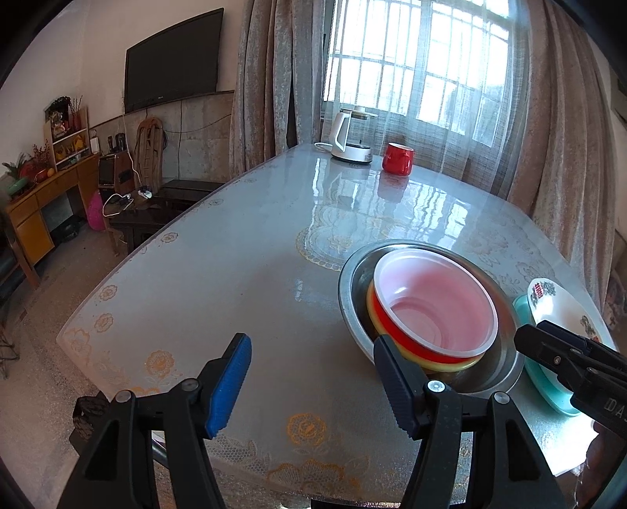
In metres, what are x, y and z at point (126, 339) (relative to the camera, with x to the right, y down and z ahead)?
(-0.173, 0.061, 0.170)

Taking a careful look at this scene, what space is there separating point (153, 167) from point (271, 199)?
61.95 inches

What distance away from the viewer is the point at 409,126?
93.6 cm

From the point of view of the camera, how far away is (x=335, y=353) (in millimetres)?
191

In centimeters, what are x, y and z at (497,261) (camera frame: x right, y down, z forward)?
(33.3, -2.2, 33.9)

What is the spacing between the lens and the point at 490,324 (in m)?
0.153

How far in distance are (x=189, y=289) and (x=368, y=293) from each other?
0.581ft

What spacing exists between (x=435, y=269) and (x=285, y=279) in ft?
0.503

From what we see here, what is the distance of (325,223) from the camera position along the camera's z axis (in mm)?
355

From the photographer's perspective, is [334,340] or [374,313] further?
[334,340]

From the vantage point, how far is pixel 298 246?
0.303 metres

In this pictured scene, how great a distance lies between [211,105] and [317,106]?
69.4cm

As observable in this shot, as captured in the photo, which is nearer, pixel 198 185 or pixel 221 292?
pixel 221 292

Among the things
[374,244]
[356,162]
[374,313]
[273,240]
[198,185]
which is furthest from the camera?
[198,185]

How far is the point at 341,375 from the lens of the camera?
0.577 feet

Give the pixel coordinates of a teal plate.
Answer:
(544,388)

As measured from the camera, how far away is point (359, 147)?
2.104 feet

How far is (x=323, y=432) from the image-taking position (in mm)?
140
